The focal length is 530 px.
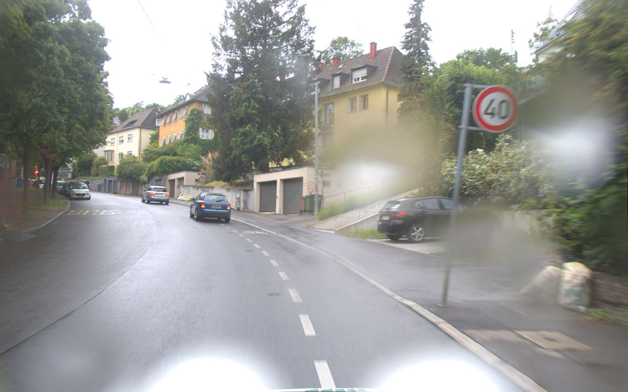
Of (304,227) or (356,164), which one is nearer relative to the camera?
(304,227)

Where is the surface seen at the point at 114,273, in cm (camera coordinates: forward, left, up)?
(1005, 389, -146)

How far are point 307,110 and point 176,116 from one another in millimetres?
38063

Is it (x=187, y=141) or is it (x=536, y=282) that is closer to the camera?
(x=536, y=282)

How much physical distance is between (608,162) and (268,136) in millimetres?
36634

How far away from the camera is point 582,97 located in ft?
24.4

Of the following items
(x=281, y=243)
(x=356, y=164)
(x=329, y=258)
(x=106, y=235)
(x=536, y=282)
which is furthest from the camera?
(x=356, y=164)

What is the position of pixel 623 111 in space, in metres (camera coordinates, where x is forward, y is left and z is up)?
(6.41, -3.69, 0.94)

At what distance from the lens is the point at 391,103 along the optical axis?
46.8 metres

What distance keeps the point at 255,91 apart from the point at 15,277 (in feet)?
108

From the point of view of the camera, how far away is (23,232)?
17939 millimetres

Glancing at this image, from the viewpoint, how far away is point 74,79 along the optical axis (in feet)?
63.7

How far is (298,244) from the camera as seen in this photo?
1700 cm

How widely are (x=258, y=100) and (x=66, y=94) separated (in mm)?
22624

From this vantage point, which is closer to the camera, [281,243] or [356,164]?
[281,243]

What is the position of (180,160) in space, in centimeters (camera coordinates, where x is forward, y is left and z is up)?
(6684, 1751, 384)

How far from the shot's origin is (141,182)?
75179mm

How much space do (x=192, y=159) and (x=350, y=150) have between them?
26617 mm

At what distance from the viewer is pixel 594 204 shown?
7.15m

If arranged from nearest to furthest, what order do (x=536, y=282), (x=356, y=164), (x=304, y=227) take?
1. (x=536, y=282)
2. (x=304, y=227)
3. (x=356, y=164)

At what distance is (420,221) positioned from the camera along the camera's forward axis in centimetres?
1733

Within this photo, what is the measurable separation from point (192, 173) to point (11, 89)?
45848 millimetres

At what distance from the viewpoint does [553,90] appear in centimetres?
816
